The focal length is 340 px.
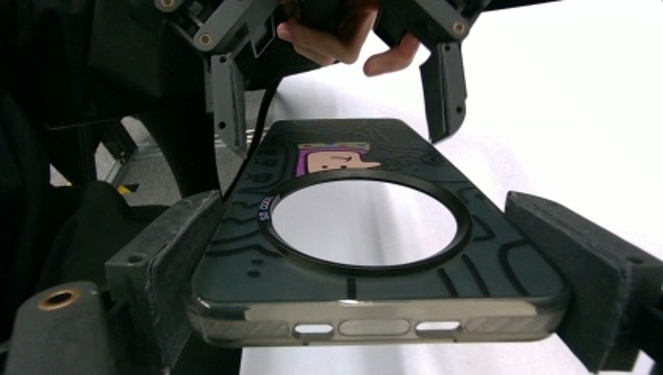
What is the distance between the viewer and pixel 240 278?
68mm

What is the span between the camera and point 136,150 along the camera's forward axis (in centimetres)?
146.9

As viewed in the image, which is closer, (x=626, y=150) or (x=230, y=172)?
(x=626, y=150)

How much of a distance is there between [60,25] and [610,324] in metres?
0.39

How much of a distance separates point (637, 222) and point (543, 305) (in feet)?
0.72

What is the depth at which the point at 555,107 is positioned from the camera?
1.027ft

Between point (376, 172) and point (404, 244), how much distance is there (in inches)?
4.58

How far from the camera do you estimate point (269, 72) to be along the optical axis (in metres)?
0.28

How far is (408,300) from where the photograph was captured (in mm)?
63

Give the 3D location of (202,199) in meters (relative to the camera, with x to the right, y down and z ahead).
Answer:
(-0.032, 0.003, 0.086)

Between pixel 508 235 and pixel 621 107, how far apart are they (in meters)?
0.32

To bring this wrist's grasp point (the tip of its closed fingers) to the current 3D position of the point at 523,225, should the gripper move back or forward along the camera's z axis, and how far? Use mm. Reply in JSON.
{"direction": "back", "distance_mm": 28}

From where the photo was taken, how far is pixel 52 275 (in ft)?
0.78

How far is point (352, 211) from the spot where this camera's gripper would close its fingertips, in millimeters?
142

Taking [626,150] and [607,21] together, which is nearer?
[626,150]

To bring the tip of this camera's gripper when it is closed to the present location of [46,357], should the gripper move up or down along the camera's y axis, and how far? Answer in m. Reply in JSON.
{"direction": "down", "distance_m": 0.017}

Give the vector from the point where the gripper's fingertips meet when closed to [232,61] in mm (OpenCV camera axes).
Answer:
(-49, -58, 27)

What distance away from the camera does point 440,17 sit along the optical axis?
5.77 inches

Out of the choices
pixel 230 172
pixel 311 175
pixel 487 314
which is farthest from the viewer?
pixel 230 172

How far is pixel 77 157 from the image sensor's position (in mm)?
1138

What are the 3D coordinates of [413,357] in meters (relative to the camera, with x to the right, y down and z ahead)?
(0.044, 0.090, 0.178)

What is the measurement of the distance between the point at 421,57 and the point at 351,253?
292 millimetres

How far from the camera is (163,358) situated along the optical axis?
0.216ft

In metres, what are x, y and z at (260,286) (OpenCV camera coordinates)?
(-0.014, 0.019, 0.066)

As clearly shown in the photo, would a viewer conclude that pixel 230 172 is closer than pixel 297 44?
No

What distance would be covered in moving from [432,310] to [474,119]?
0.29m

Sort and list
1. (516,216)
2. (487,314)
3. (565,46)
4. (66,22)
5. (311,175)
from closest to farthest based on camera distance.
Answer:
(487,314)
(516,216)
(311,175)
(66,22)
(565,46)
